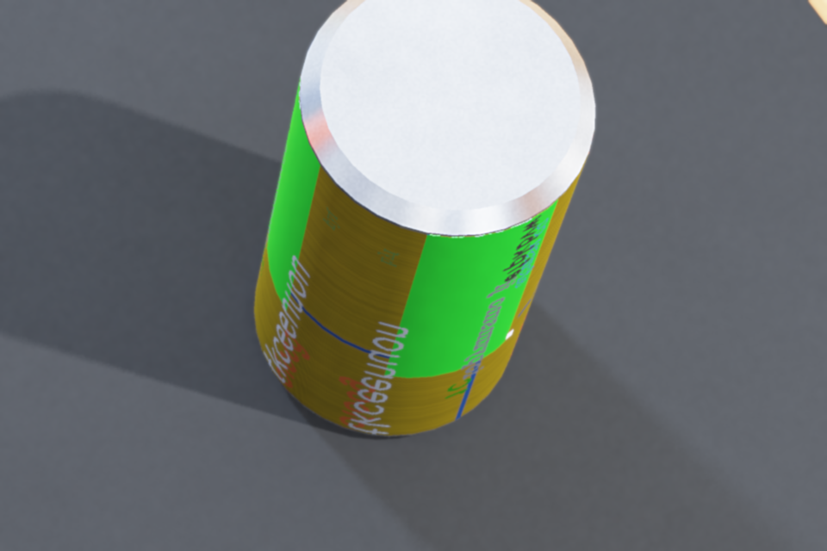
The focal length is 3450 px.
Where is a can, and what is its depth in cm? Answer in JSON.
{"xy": [418, 206], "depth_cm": 74.8}
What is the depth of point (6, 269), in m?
0.86
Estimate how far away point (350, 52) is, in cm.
76.2
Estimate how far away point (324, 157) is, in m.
0.75
